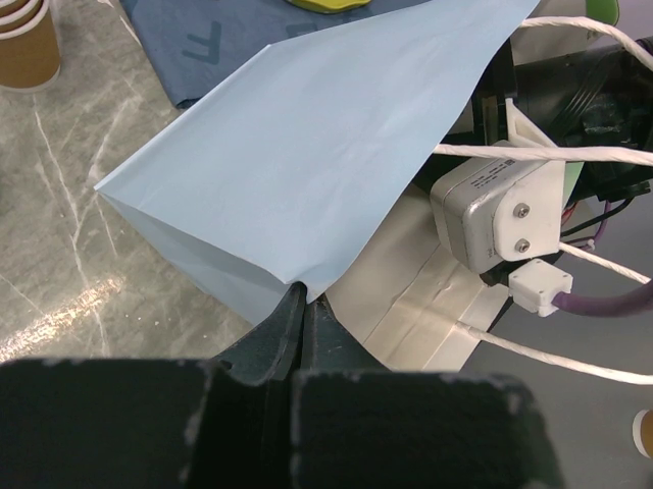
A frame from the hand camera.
I'm trying to tell which is farther from the camera, the blue placemat at pixel <193, 41> or the pale blue paper bag at pixel <307, 153>.

the blue placemat

How far away from the viewer does the surface at <194, 326> sit? I need it in centimeters. Roughly is fine.

37 cm.

which is deeper the surface at <293, 347> or the surface at <67, 345>

It's the surface at <67, 345>.

Which is closer: the surface at <86, 344>, the surface at <409, 118>?

The surface at <409, 118>.

Taking the surface at <534, 252> as the closer one, how much farther is the surface at <104, 346>? I need it in centimeters. Roughly is fine.

The surface at <104, 346> sits 18 cm further back.

